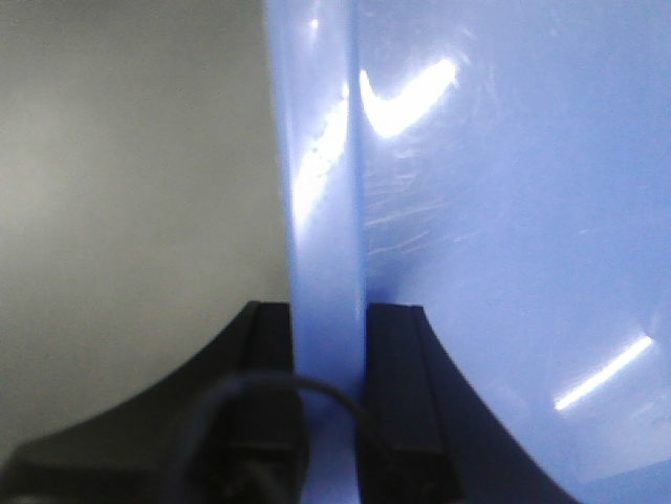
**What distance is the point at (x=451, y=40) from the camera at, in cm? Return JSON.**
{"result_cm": 13.9}

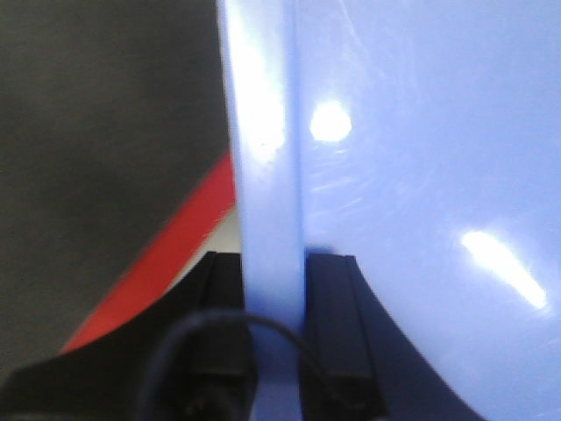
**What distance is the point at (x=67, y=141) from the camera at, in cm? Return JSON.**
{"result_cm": 31.5}

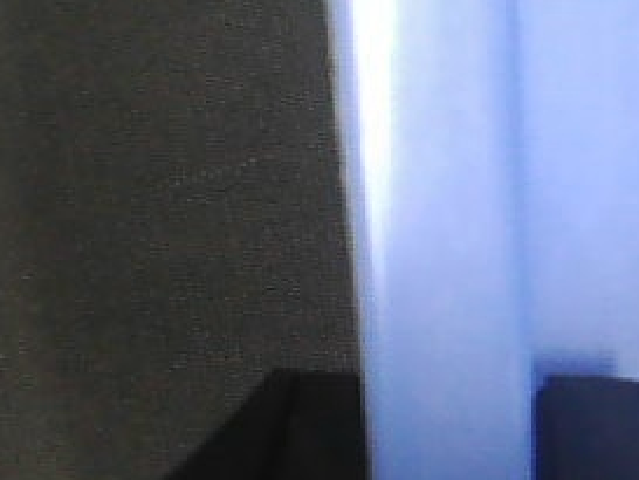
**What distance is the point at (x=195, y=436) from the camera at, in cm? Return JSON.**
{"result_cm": 31.2}

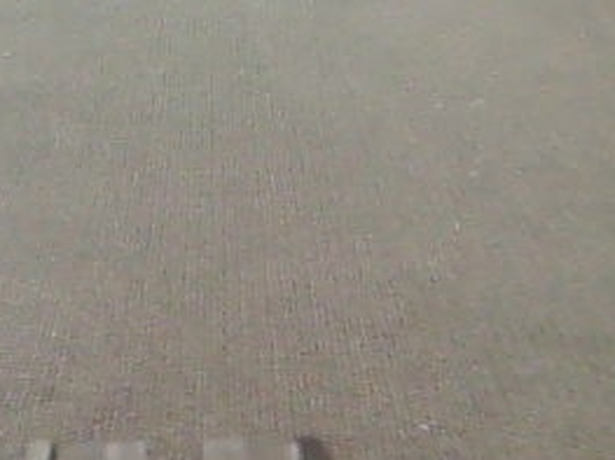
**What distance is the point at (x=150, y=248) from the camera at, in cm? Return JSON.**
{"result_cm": 43.2}

